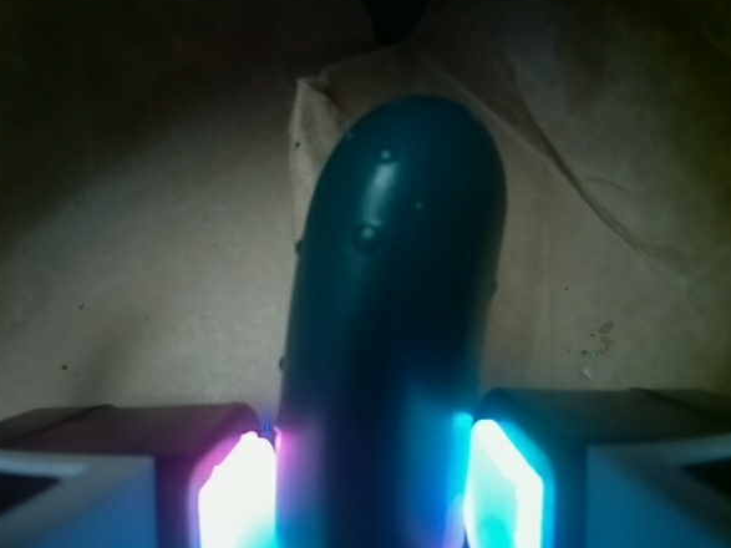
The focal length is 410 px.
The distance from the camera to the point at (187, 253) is 7.1 cm.
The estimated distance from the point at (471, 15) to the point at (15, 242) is 9.1 cm.
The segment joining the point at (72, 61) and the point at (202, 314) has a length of 4.8 cm.
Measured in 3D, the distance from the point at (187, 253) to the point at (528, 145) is 6.6 cm.
